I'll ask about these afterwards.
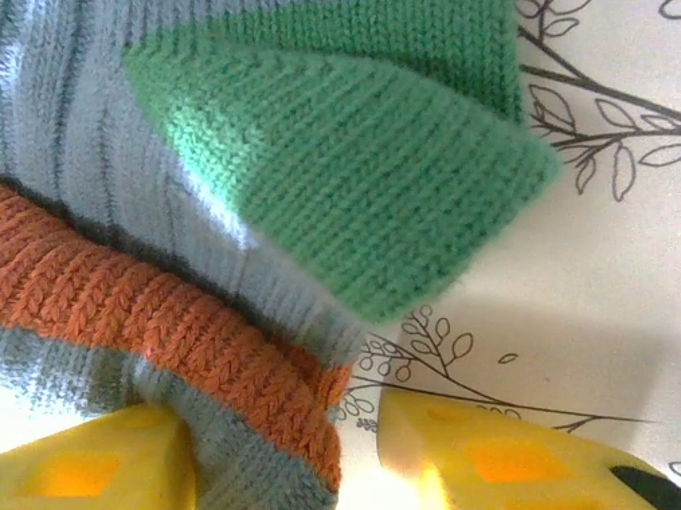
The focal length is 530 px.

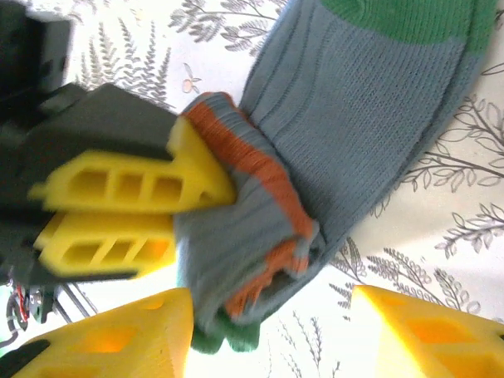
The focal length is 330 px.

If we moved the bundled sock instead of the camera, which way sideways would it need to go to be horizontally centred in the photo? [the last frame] left
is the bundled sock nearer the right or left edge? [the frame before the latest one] left
